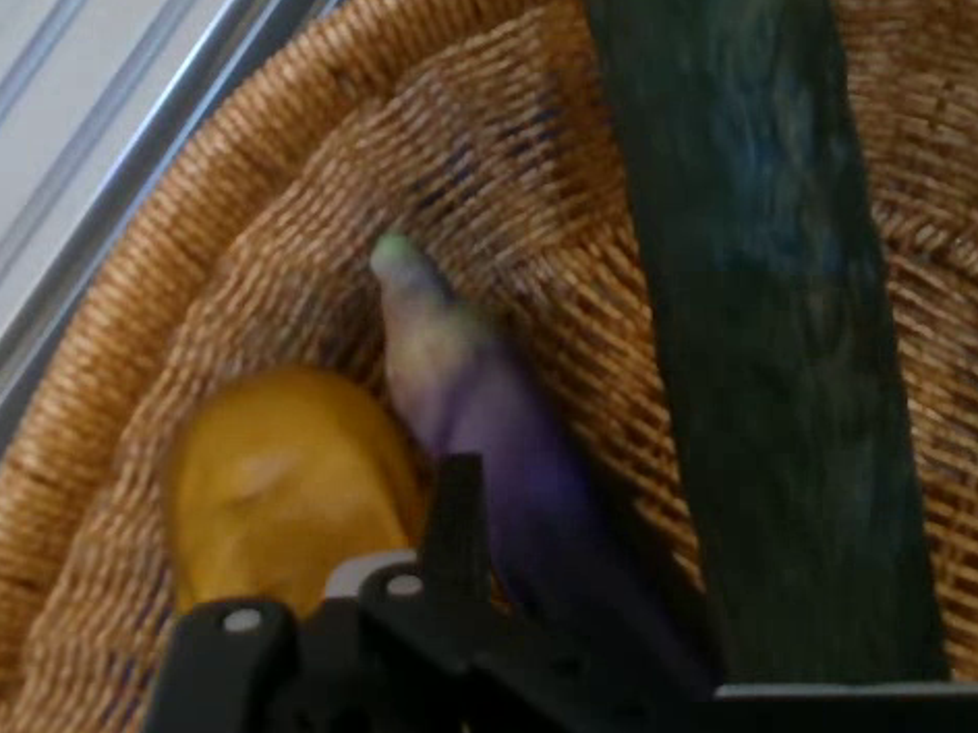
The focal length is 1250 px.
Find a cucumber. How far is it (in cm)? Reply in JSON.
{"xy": [742, 232], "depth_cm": 18.7}
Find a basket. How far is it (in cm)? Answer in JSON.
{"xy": [175, 232], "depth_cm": 24.7}
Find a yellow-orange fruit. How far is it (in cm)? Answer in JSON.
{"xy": [286, 481], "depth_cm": 23.7}
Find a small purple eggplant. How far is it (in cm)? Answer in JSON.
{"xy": [485, 419], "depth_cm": 25.8}
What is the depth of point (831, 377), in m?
0.186
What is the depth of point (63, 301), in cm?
35.4
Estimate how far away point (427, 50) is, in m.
0.255
